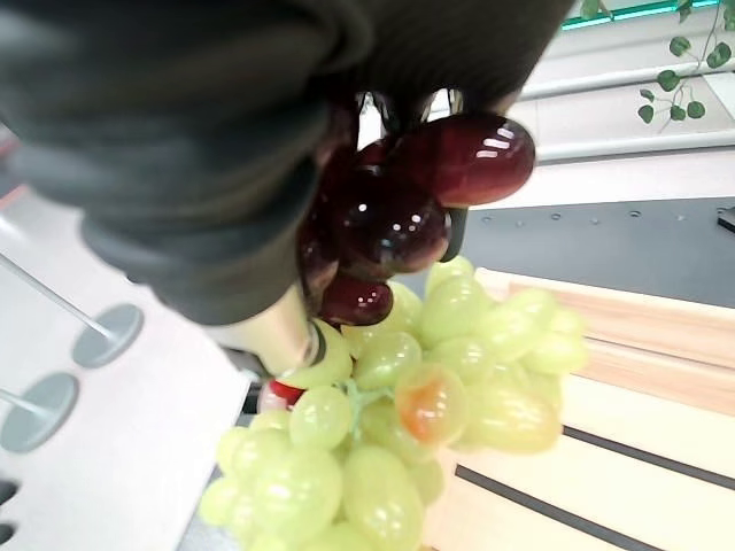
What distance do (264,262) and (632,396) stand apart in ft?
1.048

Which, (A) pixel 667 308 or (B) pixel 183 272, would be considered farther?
(A) pixel 667 308

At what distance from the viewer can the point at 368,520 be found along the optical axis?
3.96 inches

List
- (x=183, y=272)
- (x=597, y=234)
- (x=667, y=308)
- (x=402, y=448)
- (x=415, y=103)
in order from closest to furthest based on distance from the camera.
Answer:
(x=183, y=272) → (x=415, y=103) → (x=402, y=448) → (x=667, y=308) → (x=597, y=234)

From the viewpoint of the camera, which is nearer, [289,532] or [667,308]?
[289,532]

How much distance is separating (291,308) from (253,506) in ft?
0.235

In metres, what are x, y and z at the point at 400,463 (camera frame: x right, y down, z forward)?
(0.015, 0.052, 0.112)

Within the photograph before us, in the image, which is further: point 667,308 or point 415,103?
point 667,308

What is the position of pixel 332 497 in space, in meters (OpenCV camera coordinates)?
(-0.005, 0.057, 0.101)

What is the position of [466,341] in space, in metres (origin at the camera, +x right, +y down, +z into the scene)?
(0.044, 0.018, 0.136)

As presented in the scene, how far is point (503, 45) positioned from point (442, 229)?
0.122ft

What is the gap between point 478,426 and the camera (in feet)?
0.421

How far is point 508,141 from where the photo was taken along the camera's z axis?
0.264 feet

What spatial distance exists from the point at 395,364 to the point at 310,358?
1.38 inches

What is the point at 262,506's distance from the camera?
0.099 meters

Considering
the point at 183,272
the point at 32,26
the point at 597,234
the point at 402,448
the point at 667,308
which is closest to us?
the point at 32,26

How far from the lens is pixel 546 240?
0.399 meters

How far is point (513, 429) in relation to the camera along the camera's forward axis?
12.6 cm

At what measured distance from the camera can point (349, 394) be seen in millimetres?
125

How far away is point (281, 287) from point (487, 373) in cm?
9.4

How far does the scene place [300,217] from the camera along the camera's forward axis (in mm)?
64

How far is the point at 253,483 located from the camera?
0.362ft

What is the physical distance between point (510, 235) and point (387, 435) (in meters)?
0.365
